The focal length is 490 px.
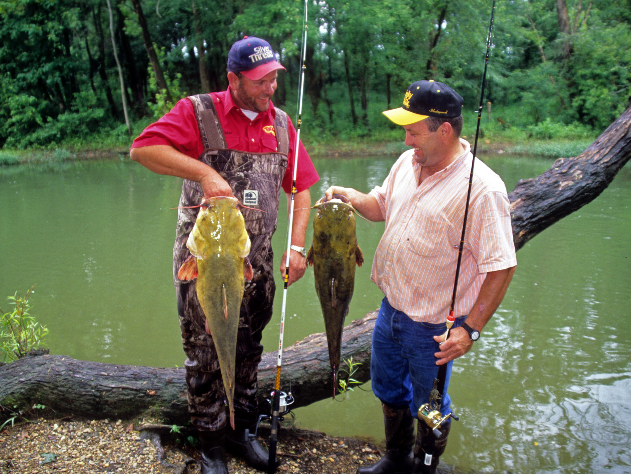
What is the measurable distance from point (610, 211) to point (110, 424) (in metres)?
11.1

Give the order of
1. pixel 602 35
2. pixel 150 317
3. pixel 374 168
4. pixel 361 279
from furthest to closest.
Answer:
pixel 602 35 → pixel 374 168 → pixel 361 279 → pixel 150 317

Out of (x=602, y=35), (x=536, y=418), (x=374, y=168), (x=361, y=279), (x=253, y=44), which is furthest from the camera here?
(x=602, y=35)

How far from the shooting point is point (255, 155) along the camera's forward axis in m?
2.79

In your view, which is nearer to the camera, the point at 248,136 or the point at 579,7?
the point at 248,136

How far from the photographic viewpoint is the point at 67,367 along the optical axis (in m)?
3.36

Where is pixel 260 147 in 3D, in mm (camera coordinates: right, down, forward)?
(-318, -518, 2826)

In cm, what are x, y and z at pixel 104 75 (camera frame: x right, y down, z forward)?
(-1284, -984, 2949)

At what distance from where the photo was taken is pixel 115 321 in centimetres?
592

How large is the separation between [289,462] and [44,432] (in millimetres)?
1572

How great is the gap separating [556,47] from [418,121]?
3152cm

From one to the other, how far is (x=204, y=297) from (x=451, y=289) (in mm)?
1283

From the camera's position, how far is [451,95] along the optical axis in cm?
245

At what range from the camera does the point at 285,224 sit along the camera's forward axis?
32.5 feet

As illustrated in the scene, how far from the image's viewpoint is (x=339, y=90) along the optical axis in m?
34.1

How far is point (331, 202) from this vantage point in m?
2.62

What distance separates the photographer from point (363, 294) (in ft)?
22.1

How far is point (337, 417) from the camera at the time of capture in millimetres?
4259

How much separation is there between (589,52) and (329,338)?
98.1 feet

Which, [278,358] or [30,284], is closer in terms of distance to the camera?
[278,358]

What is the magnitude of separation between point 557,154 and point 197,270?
2047cm

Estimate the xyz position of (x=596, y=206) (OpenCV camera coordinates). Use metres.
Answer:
(6.46, -0.69, 11.23)

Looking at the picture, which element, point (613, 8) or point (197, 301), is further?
point (613, 8)
